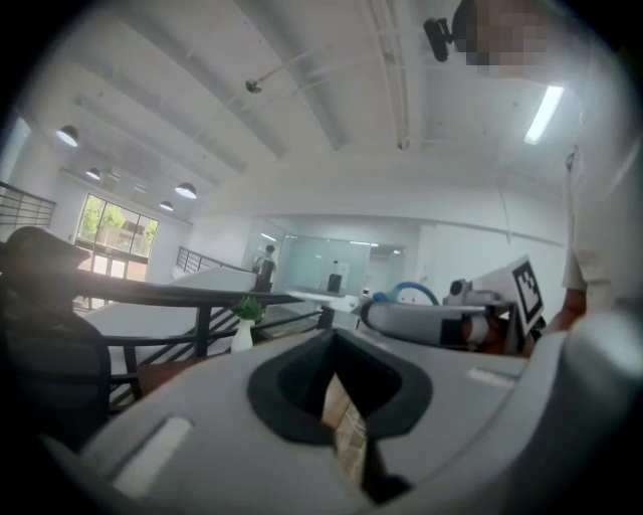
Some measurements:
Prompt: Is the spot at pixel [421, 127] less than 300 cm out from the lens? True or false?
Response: True.

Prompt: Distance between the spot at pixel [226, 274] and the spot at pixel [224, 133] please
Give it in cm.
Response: Around 321.3 cm.

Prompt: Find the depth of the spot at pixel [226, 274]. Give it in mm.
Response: Around 2051 mm.

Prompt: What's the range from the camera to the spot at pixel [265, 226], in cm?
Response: Around 405.4 cm.

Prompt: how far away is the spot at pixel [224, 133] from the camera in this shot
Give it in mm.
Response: Around 2490 mm.

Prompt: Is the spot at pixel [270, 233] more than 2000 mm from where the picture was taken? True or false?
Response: True.

